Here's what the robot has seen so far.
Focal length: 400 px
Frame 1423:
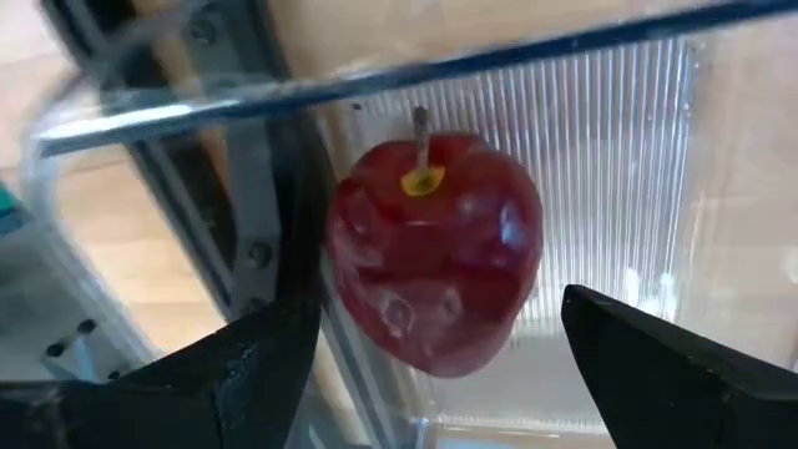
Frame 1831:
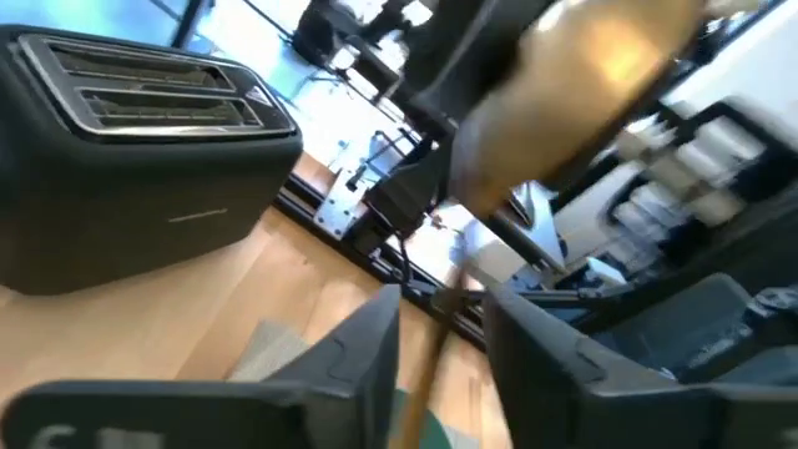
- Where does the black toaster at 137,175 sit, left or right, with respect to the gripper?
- Left.
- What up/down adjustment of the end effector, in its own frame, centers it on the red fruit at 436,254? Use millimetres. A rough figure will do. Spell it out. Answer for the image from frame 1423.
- Ten millimetres up.
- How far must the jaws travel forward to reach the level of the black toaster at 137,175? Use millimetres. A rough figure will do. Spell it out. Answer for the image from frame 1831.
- One hundred eighty-three millimetres.
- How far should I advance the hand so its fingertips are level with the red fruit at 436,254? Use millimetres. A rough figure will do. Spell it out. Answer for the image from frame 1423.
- Eight millimetres.
